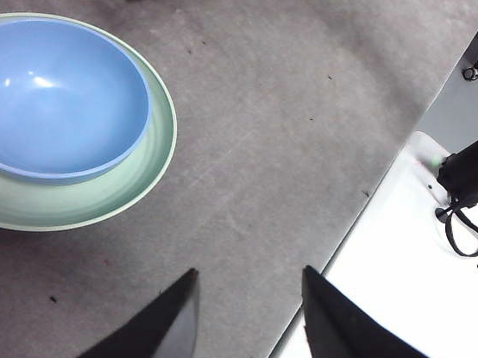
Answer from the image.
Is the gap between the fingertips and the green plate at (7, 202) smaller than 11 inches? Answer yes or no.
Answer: yes
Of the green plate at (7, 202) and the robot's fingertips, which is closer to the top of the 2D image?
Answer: the green plate at (7, 202)
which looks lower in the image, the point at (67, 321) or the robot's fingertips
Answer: the point at (67, 321)
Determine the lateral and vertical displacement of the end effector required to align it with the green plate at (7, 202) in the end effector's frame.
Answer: 6.4 inches to the left; 1.2 inches down
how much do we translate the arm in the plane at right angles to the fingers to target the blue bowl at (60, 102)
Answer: 6.1 inches to the left; 0.9 inches up
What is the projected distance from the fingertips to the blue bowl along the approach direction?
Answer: approx. 8.4 inches
